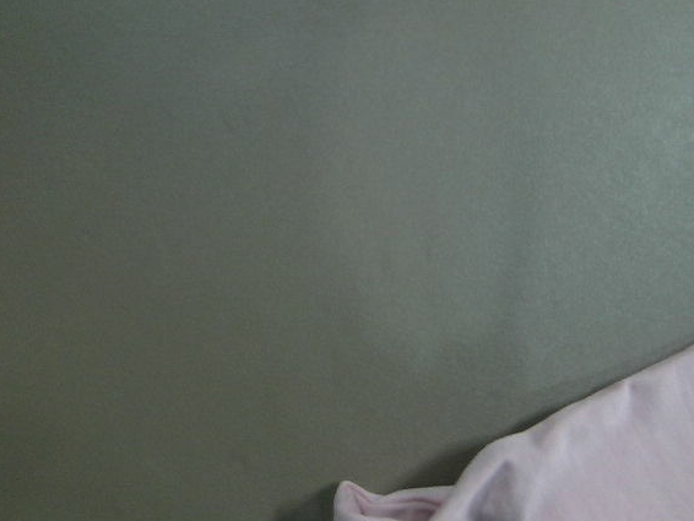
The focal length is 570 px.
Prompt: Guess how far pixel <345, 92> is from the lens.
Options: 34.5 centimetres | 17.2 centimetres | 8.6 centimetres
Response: 17.2 centimetres

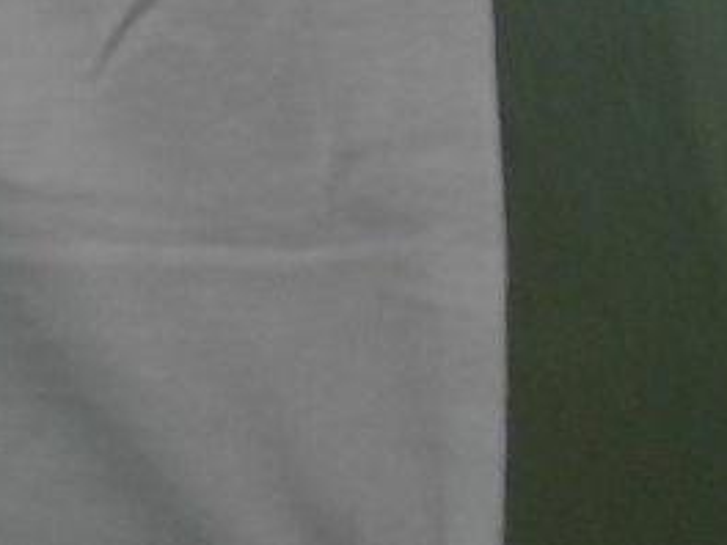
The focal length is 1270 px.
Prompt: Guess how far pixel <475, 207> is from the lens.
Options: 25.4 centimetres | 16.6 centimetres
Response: 16.6 centimetres

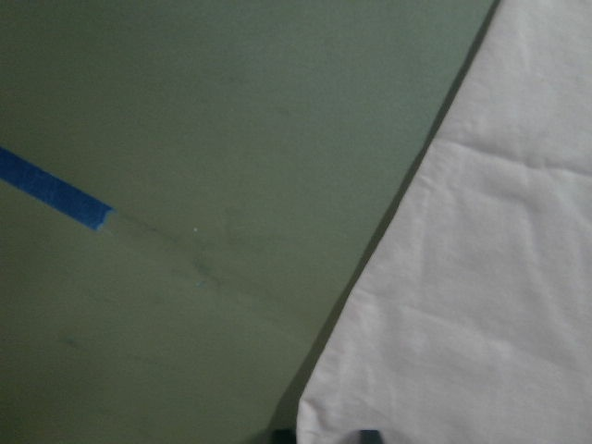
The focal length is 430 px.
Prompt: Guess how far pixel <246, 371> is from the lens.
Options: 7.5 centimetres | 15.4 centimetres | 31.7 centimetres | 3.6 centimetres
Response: 15.4 centimetres

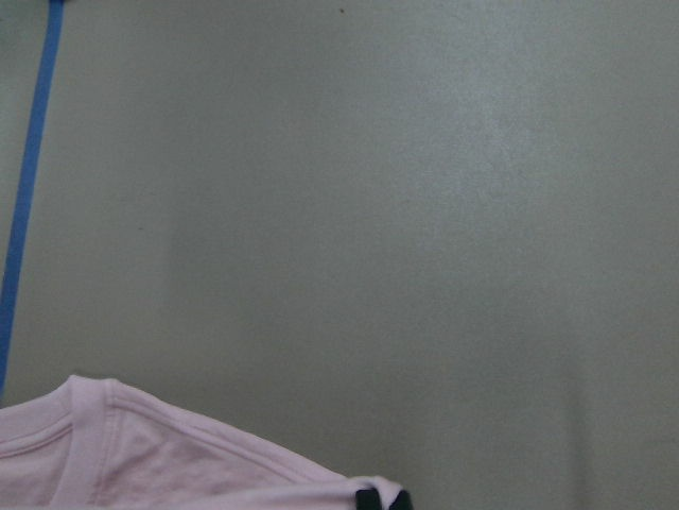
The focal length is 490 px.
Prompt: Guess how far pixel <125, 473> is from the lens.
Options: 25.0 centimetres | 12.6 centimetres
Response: 25.0 centimetres

